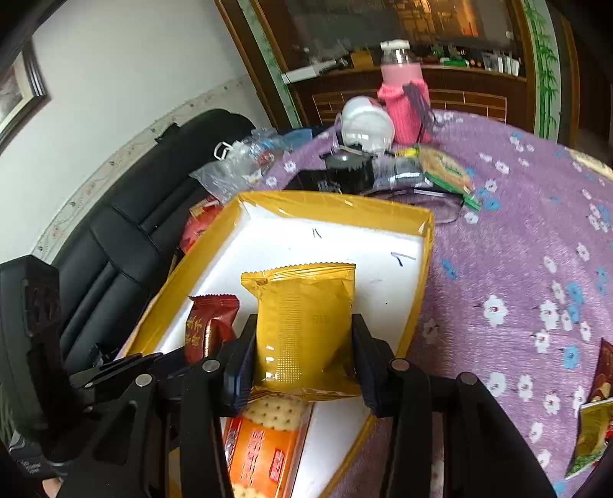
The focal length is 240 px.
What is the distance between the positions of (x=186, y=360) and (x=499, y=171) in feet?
1.385

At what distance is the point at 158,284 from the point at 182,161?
1.909ft

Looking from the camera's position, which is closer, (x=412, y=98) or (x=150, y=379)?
(x=150, y=379)

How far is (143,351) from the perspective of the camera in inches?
7.88

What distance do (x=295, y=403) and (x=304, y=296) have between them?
3.26 inches

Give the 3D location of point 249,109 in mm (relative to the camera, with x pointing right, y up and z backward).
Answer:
(-397, 1044, -1387)

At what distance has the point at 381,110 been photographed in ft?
0.971

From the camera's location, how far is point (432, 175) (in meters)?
0.220

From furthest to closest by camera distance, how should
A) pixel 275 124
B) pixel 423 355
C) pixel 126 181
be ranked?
pixel 275 124
pixel 126 181
pixel 423 355

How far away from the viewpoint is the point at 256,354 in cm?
9.6

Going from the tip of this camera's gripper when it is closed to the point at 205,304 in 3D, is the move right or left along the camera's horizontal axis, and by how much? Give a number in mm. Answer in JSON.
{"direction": "left", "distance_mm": 70}

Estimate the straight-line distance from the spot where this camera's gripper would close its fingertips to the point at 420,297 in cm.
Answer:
7.4

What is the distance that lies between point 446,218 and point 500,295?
105 mm

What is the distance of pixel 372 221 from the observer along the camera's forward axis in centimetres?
21.3

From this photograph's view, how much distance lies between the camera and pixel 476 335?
139 mm

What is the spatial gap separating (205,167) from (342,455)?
97.3cm

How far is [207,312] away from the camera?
0.142 m

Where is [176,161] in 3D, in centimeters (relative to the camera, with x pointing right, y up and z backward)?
(-61.3, 45.7, -92.9)

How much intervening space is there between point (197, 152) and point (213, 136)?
132 millimetres

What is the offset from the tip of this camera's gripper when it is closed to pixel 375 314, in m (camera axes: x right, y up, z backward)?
(0.054, -0.008, -0.050)

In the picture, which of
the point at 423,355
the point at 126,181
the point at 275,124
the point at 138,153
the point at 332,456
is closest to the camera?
the point at 332,456

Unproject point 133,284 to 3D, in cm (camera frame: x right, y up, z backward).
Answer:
(-71.5, -10.8, -78.4)

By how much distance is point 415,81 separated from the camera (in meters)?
0.249

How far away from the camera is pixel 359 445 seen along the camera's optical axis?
95 millimetres

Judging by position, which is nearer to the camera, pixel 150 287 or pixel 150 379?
pixel 150 379

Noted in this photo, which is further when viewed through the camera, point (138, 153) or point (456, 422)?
point (138, 153)

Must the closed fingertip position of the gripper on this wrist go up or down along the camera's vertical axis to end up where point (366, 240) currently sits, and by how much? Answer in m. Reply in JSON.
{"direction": "up", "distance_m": 0.054}
